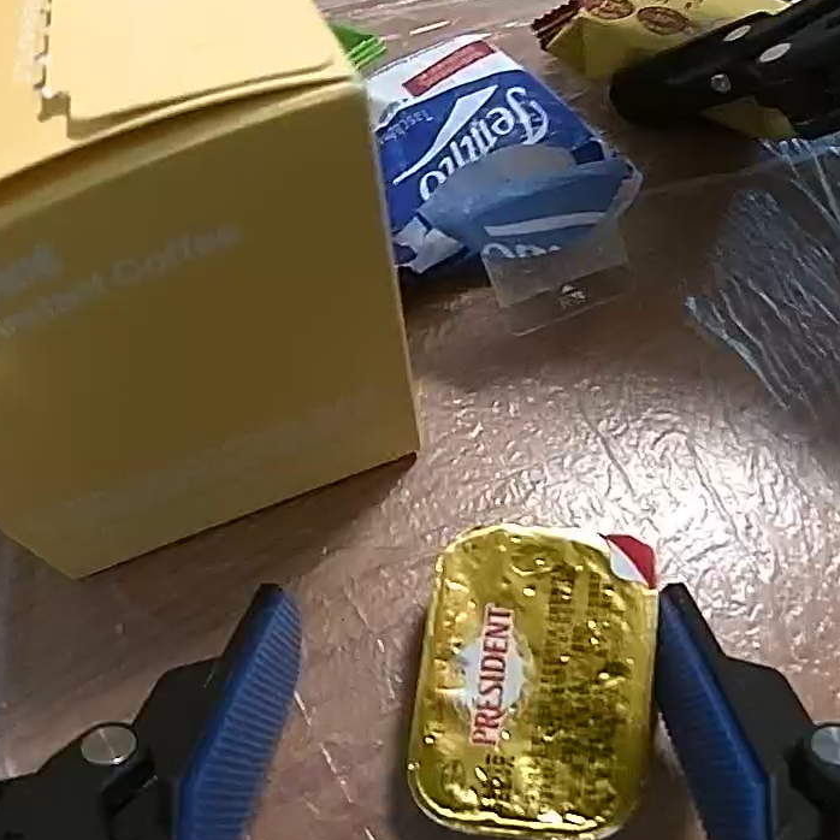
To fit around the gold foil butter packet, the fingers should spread 3.4cm.
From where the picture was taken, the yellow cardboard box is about 6.7cm away.
